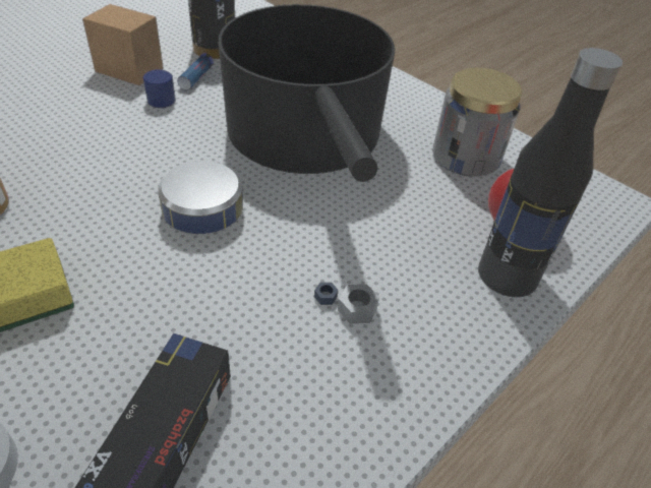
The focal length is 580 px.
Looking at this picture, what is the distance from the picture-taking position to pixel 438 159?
2.260ft

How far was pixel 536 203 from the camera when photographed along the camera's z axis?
47.5 centimetres

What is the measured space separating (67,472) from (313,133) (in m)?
0.40

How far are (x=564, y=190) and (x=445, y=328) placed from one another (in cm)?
15.7

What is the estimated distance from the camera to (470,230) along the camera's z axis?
618 millimetres

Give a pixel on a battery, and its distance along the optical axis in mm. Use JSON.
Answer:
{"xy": [194, 71], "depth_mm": 780}

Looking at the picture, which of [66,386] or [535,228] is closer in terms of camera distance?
[66,386]

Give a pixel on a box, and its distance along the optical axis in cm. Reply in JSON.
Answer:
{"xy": [123, 43], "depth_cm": 74.3}

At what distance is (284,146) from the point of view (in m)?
0.64

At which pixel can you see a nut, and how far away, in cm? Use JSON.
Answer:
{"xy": [356, 311], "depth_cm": 50.7}

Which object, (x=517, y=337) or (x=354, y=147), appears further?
(x=517, y=337)

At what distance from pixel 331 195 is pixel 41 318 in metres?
0.31

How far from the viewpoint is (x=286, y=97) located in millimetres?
596

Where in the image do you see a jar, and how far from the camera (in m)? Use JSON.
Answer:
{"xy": [476, 121], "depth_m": 0.627}

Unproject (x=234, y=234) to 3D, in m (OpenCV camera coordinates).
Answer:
(-0.093, -0.010, 0.590)

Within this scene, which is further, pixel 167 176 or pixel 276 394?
pixel 167 176

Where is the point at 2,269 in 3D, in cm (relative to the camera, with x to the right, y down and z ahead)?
(-27.8, 2.2, 49.6)

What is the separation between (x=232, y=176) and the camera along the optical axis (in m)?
0.60

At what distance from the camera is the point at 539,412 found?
4.543 feet

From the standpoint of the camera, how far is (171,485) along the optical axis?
399 millimetres

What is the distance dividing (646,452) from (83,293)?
1.32m
